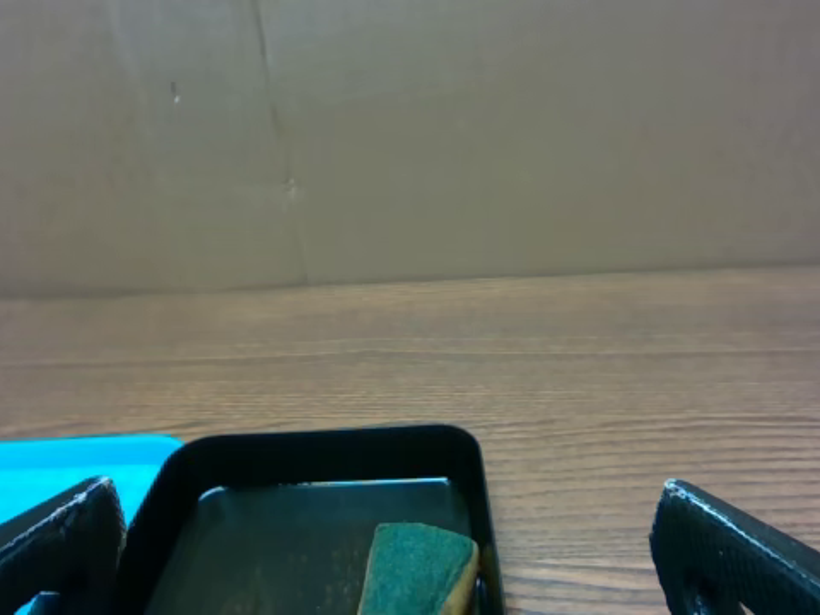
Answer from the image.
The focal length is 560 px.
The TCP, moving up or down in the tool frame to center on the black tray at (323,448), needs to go 0.15 metres down.
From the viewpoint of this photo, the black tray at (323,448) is 0.34 metres away.
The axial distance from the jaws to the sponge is 0.11 metres.
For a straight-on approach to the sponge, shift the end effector 0.01 metres right and 0.15 metres down.
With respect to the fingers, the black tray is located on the left.
